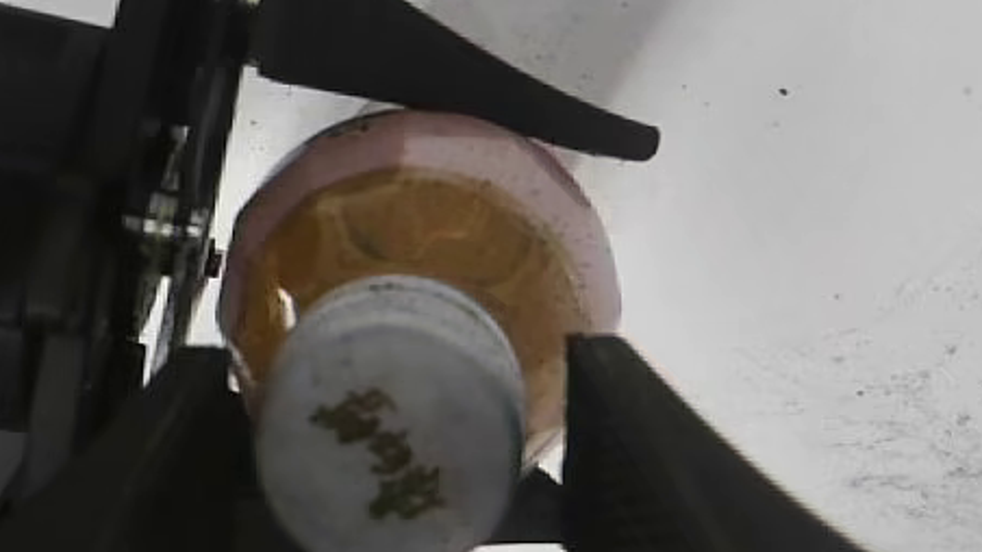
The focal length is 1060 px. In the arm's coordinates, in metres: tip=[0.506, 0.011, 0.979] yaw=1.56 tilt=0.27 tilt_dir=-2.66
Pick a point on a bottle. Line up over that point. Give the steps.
Bottle: at (344, 257)
Spot straight below the gripper: (399, 425)
Error right in the image ~ -0.010 m
Error up in the image ~ 0.015 m
Image right, in the arm's axes = (cos(yaw), sin(yaw)) = (cos(1.56), sin(1.56)) = (0.011, 1.000)
Image up, in the arm's axes = (-sin(yaw), cos(yaw)) = (-1.000, 0.011)
Move = error right * image right + error up * image up = -0.010 * (0.011, 1.000) + 0.015 * (-1.000, 0.011) = (-0.015, -0.010) m
New position = tip + move = (0.506, 0.011) + (-0.015, -0.010) = (0.491, 0.001) m
Distance to move = sqrt((-0.015)**2 + (-0.010)**2) = 0.018 m
Already lined up (within 0.02 m)? 0.018 < 0.02, so yes
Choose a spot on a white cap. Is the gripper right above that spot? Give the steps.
White cap: at (392, 403)
Spot straight below the gripper: (399, 425)
Error right in the image ~ 0.001 m
Error up in the image ~ 0.009 m
Image right, in the arm's axes = (cos(yaw), sin(yaw)) = (cos(1.56), sin(1.56)) = (0.011, 1.000)
Image up, in the arm's axes = (-sin(yaw), cos(yaw)) = (-1.000, 0.011)
Move = error right * image right + error up * image up = 0.001 * (0.011, 1.000) + 0.009 * (-1.000, 0.011) = (-0.009, 0.001) m
New position = tip + move = (0.506, 0.011) + (-0.009, 0.001) = (0.497, 0.012) m
Distance to move = sqrt((-0.009)**2 + 0.001**2) = 0.009 m
Lined up (within 0.02 m)? 0.009 < 0.02, so yes
